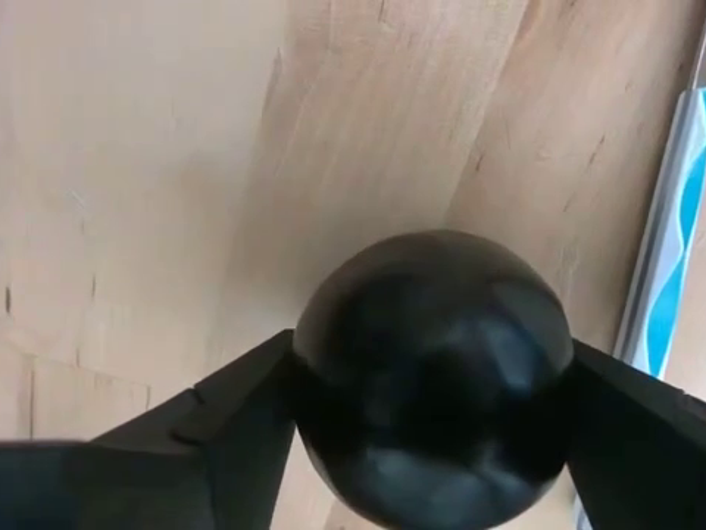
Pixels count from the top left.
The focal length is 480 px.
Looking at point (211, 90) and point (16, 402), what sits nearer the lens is point (211, 90).
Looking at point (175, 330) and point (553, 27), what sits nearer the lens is point (553, 27).
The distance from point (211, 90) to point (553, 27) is 7.2 cm.
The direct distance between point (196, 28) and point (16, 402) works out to 10.8 cm.
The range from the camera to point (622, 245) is 10.8 cm.
